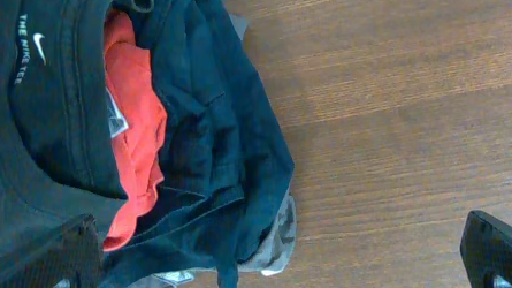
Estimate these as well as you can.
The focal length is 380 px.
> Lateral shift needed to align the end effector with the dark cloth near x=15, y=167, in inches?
About 6.1 in left.
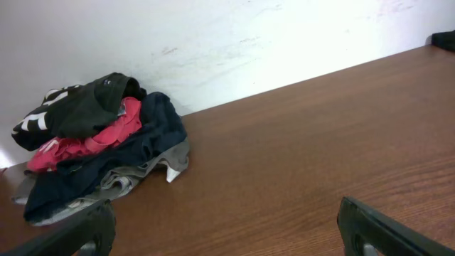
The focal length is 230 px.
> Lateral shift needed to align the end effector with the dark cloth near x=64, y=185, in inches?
About 10.7 in left.
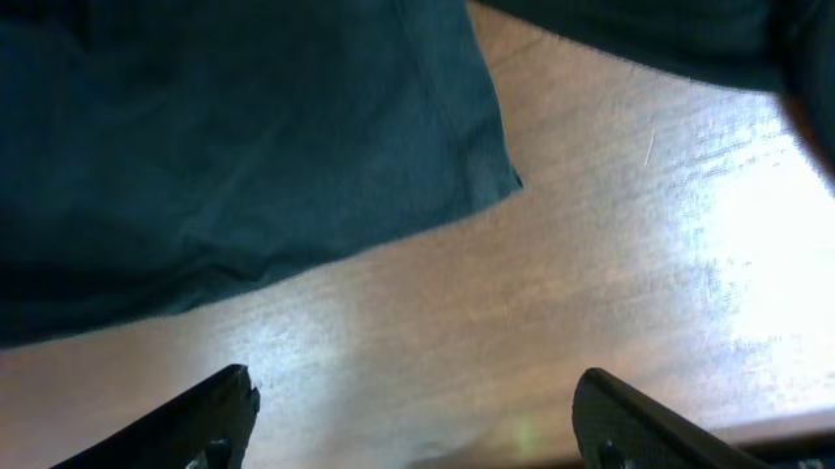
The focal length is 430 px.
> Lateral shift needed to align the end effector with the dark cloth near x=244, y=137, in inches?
About 3.1 in left.
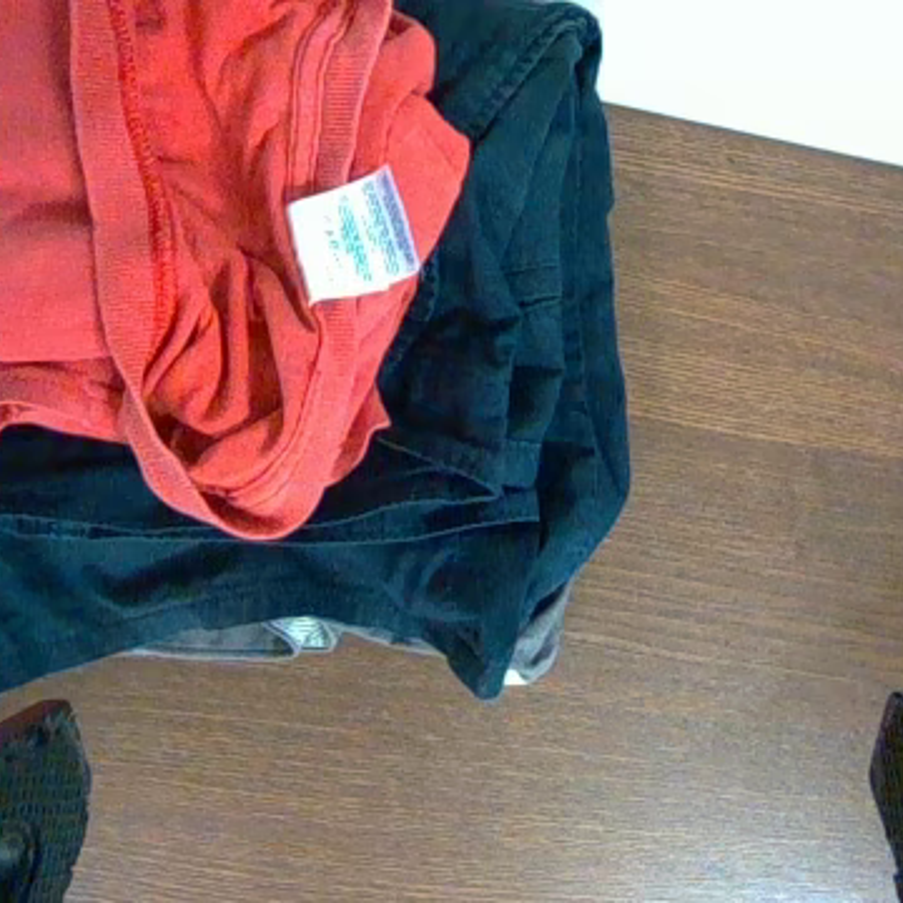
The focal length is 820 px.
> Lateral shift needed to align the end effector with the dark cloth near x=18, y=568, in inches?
About 6.2 in left.
